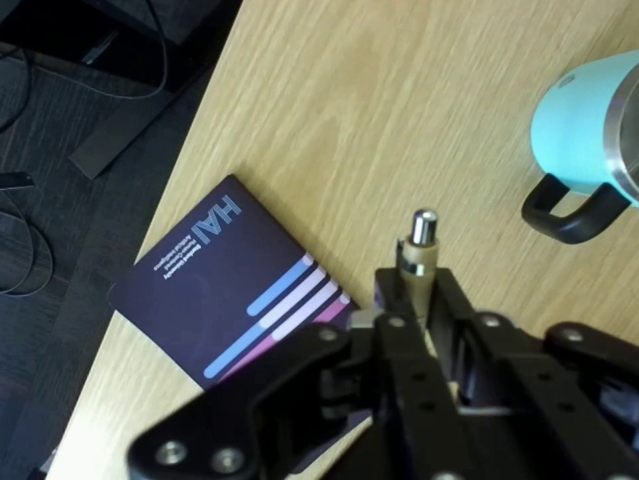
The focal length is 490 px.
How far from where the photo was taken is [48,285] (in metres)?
1.20

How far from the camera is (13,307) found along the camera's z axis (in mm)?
1217

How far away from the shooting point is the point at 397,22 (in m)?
0.34

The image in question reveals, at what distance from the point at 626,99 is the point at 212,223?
0.865 feet

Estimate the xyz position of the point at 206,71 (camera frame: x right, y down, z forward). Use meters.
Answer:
(-0.243, -0.364, 1.064)

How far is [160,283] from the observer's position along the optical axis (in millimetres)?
365

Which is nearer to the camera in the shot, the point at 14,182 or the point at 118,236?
the point at 14,182

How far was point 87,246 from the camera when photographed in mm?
1170

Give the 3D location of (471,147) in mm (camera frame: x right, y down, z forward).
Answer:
(111, -67, 353)

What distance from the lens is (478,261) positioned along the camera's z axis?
14.65 inches

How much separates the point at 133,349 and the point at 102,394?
0.05m

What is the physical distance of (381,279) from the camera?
16.2 centimetres

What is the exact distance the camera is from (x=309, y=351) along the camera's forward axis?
0.367 feet

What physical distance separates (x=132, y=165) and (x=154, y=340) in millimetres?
843

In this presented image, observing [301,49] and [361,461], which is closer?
[361,461]

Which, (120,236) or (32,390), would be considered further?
(32,390)

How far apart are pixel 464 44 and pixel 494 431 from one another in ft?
1.01

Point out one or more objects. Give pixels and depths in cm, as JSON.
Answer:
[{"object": "pen", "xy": [420, 263], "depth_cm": 15.6}]
